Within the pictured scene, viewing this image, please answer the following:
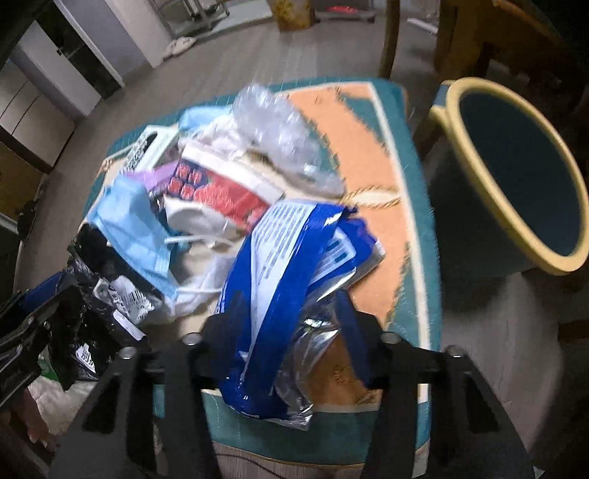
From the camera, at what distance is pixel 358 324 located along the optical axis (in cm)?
8.8

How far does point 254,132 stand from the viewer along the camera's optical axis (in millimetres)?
203

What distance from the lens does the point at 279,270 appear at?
0.399 feet

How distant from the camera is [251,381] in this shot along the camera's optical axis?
11.2 cm

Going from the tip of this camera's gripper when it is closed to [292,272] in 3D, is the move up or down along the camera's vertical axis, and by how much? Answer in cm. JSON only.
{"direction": "up", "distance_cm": 2.0}

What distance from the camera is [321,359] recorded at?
147 mm

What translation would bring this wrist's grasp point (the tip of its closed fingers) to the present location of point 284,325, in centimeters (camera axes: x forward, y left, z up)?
(-1.4, 0.5, -0.9)

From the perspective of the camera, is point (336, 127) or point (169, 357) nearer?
point (169, 357)

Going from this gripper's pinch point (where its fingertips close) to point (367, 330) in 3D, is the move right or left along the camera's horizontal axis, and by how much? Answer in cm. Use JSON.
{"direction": "right", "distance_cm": 3.0}

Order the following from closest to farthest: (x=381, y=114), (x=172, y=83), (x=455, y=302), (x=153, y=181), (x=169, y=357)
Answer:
(x=169, y=357) < (x=153, y=181) < (x=381, y=114) < (x=455, y=302) < (x=172, y=83)

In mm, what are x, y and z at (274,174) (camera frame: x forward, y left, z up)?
(214, 18, 65)

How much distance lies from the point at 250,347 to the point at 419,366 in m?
0.09

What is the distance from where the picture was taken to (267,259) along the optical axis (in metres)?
0.13

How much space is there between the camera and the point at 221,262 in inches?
7.12

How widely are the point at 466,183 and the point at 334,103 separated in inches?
6.64

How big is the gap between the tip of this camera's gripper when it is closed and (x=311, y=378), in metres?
0.07

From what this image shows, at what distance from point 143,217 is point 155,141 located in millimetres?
124

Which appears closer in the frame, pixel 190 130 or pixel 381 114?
pixel 381 114

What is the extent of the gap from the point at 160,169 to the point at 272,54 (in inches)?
35.84

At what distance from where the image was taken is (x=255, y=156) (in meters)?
0.23

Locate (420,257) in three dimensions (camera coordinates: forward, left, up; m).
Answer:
(0.157, -0.100, -0.013)

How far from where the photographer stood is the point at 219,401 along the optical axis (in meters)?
0.15

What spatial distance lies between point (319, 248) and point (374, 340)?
6.1 centimetres

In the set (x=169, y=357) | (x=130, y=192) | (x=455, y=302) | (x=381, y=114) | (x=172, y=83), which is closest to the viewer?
(x=169, y=357)

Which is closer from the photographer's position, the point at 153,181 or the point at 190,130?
the point at 153,181

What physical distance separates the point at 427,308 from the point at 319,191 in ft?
0.44

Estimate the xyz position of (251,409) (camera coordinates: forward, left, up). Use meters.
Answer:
(0.107, 0.024, -0.101)
